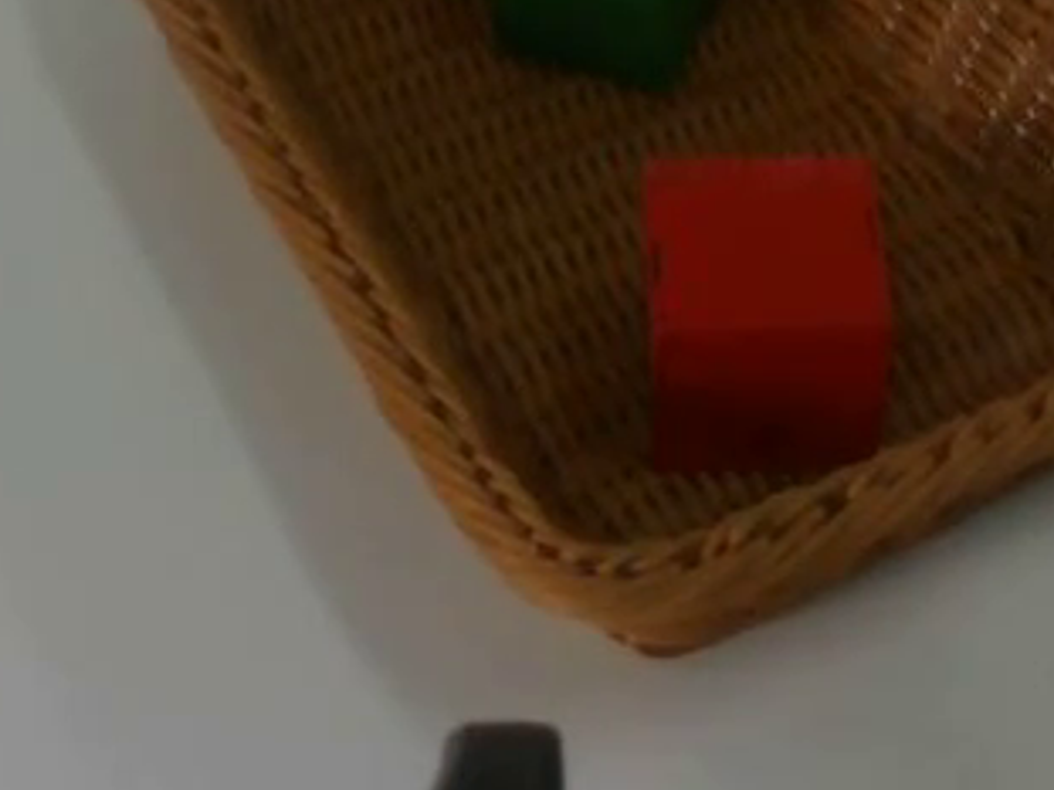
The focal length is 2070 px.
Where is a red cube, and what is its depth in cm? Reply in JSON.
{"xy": [767, 245], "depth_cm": 43.4}
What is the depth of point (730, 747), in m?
0.430
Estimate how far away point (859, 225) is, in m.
0.437
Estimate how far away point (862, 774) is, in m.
0.424
